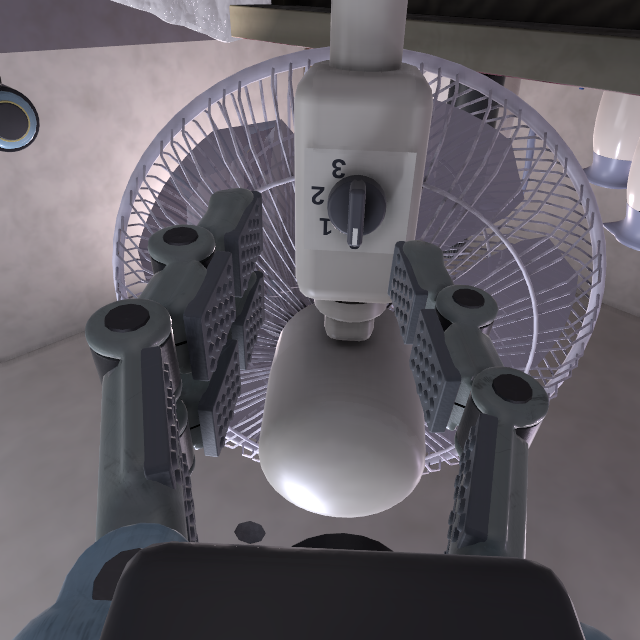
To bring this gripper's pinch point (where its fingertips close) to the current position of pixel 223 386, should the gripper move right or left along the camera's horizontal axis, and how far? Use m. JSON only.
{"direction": "left", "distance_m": 0.025}

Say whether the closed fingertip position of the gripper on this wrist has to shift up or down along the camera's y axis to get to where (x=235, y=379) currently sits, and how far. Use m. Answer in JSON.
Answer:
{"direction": "down", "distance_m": 0.028}

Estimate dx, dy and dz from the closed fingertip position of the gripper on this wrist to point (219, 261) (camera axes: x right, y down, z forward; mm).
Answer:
(-24, -1, -36)

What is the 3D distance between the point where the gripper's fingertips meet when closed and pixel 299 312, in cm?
21.8

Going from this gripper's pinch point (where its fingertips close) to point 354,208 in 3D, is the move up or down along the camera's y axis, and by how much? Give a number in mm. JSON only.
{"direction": "up", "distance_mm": 37}

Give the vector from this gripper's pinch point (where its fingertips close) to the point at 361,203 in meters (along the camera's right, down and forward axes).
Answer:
(0.016, -0.038, 0.073)

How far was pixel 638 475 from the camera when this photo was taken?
2612 mm

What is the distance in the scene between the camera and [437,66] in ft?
1.045

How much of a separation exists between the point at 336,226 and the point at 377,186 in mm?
26

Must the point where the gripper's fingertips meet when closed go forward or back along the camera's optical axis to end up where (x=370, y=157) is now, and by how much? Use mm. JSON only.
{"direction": "forward", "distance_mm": 81}

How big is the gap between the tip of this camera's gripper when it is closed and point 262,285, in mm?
21

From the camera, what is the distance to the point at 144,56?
3082 millimetres

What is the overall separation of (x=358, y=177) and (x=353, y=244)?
0.030 meters

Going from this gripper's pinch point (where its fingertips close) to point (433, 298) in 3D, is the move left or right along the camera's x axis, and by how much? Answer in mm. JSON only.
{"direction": "right", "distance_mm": 27}

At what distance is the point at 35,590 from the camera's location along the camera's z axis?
206.6cm

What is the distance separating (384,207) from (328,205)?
2.6 centimetres

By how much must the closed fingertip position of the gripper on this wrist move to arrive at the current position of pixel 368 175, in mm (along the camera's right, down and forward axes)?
(20, -54, 85)

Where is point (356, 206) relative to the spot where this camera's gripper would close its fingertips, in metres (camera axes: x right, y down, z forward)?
(0.014, -0.037, 0.074)

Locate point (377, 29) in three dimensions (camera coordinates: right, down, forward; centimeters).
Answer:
(2.4, -12.1, 21.0)

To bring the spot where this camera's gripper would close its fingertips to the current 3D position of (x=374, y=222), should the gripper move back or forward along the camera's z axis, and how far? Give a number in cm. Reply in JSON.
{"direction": "forward", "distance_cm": 8.9}
